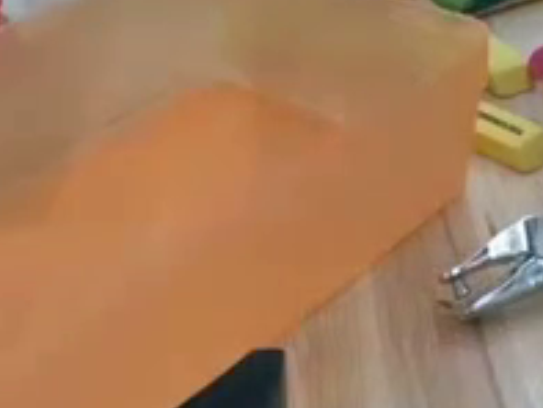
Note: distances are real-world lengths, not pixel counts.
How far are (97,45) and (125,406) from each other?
20.8 cm

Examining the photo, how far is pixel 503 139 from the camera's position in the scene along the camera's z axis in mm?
372

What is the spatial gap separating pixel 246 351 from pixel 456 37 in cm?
14.4

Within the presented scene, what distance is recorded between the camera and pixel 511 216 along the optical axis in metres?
0.344

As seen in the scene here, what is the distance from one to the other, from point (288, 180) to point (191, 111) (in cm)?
17.5

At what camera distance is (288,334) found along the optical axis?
1.015 ft

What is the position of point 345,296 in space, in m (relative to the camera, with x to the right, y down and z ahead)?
(0.028, 0.033, 0.322)

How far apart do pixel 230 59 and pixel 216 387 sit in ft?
1.244

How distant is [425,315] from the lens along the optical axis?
307 millimetres

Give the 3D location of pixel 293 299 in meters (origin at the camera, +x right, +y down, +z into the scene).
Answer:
(0.008, 0.033, 0.306)

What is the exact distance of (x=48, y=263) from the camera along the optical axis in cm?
36.0

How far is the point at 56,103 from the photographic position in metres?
0.420

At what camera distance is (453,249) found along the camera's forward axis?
0.334 metres

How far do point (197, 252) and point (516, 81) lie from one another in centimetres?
22.5

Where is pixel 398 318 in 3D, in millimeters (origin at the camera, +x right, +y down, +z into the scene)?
(45, 40, 307)

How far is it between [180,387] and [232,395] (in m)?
0.196

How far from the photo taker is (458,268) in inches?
12.23

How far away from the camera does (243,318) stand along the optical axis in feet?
0.954
